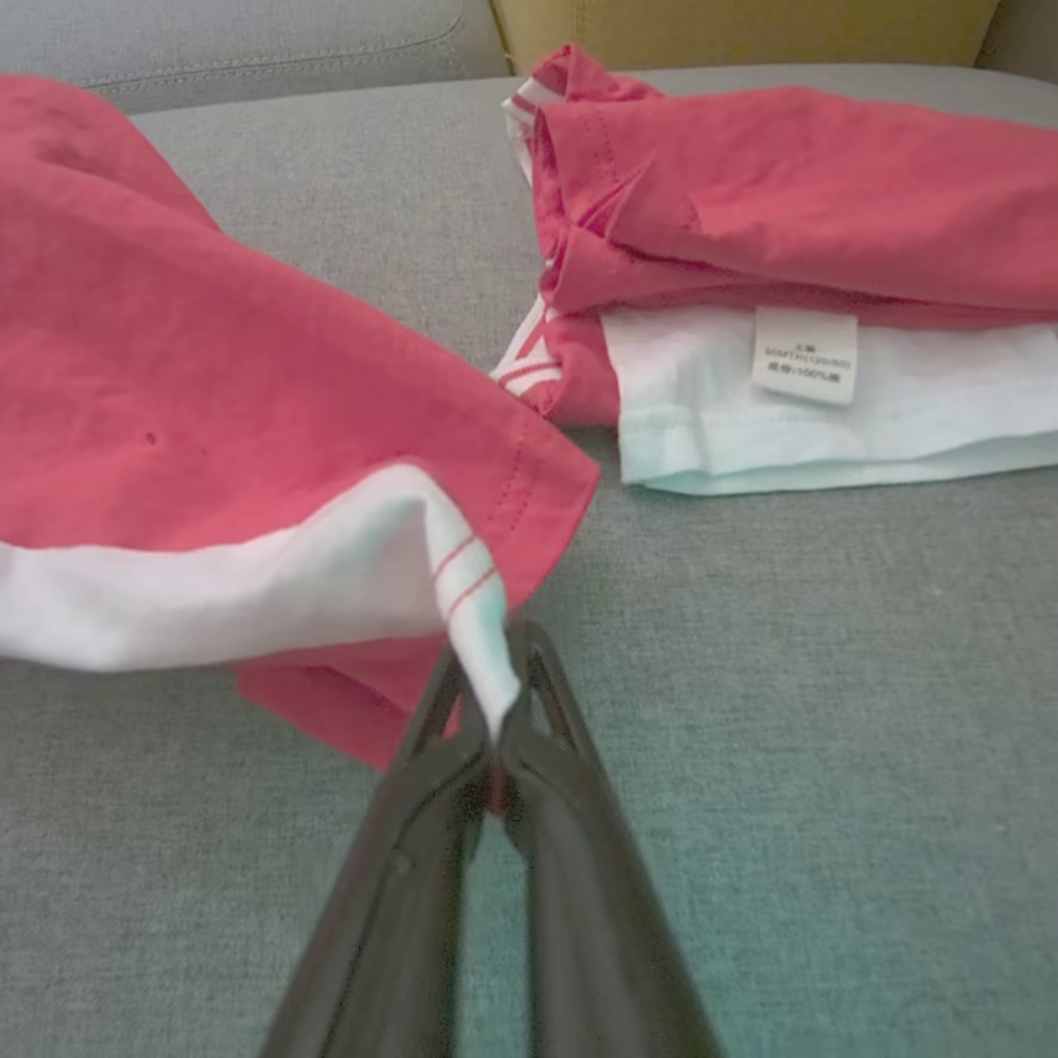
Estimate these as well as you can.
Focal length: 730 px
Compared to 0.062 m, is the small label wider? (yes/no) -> No
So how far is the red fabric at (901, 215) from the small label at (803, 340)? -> roughly 0.037 m
